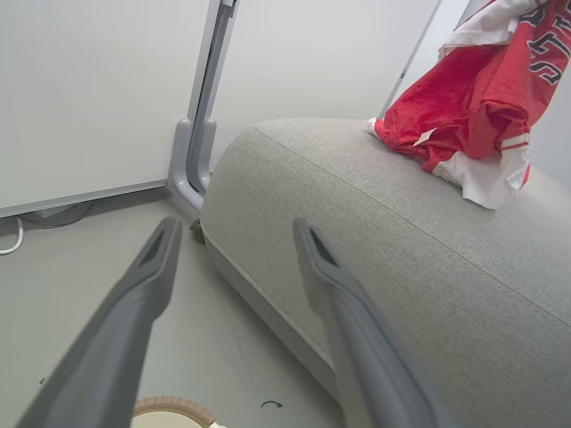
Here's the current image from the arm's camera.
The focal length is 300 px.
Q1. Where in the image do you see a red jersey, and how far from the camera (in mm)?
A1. (x=475, y=97), 394 mm

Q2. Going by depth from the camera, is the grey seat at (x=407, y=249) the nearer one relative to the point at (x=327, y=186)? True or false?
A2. true

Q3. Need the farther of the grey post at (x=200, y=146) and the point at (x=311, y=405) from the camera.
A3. the grey post at (x=200, y=146)

